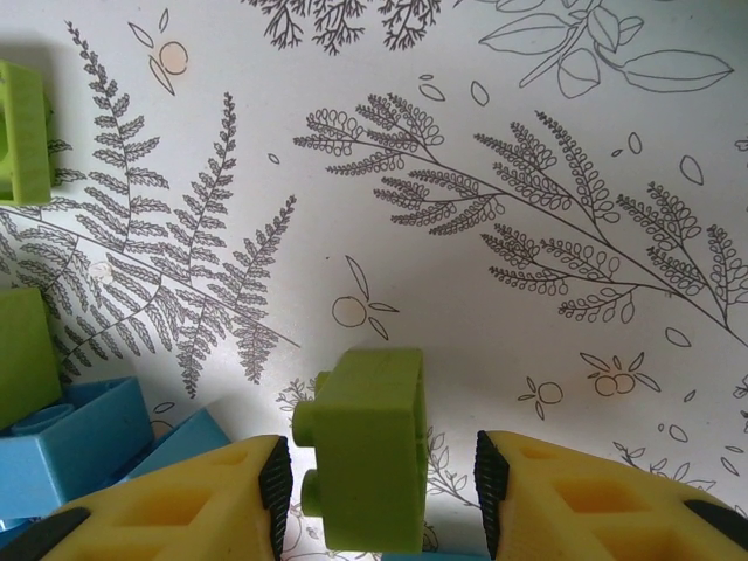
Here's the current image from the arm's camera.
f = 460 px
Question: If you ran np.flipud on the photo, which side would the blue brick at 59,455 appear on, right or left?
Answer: left

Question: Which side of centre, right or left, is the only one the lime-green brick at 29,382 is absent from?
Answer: right

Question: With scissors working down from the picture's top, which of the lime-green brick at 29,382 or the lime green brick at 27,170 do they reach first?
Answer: the lime green brick

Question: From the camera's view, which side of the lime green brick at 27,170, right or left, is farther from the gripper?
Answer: left

